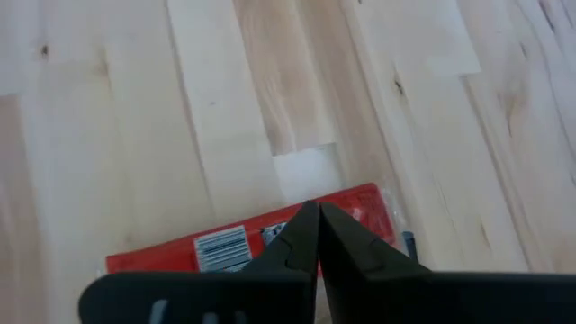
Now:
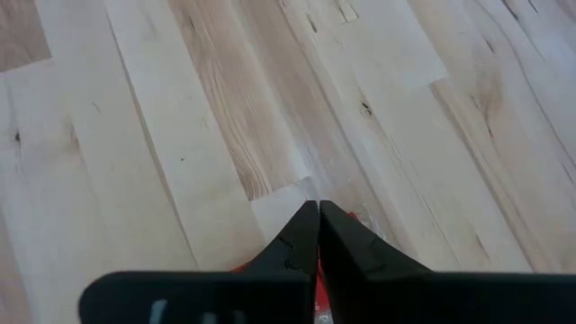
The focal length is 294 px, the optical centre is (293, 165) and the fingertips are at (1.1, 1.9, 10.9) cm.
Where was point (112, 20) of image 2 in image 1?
out of view
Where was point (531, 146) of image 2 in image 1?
[545, 151]
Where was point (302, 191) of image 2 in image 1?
[325, 155]
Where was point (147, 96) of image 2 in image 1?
[184, 34]
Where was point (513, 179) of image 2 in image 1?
[523, 179]
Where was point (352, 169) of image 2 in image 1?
[376, 142]
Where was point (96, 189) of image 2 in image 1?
[122, 119]
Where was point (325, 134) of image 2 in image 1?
[355, 104]
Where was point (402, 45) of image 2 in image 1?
[441, 34]
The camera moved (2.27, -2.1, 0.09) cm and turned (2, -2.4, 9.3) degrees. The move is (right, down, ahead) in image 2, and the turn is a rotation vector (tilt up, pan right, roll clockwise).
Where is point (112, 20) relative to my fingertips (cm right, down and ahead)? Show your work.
Match in image 1: out of view, so can't triangulate
Estimated depth ≈ 20.8 cm
Right of the camera ≈ -12.9 cm
Down from the camera ≈ -10.4 cm
From the fingertips = (right, down, depth) - fingertips = (-12.9, -10.4, 20.8) - (1.1, 1.9, 10.9) = (-14.0, -12.3, 9.9) cm
Between the fingers? no
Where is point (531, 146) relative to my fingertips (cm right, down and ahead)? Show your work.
Match in image 1: (545, 151)
Lens distortion: small
Without the rotation = (545, 151) rotated by (-2, 2.4, -9.3) degrees = (561, 118)
Shift in x = 561 - 531 = 30 px
Pixels from centre = 561 - 293 = 268 px
Depth = (focal length × move right - pixels from centre × move ahead) / shift = (294 × 2.27 - 268 × 0.09) / 30 = (667.38 - 24.12) / 30 = 643.26 / 30 = 21.4 cm
Right of the camera ≈ 17.6 cm
Down from the camera ≈ -1.4 cm
From the fingertips = (right, down, depth) - fingertips = (17.6, -1.4, 21.4) - (1.1, 1.9, 10.9) = (16.5, -3.3, 10.5) cm
Between the fingers? no
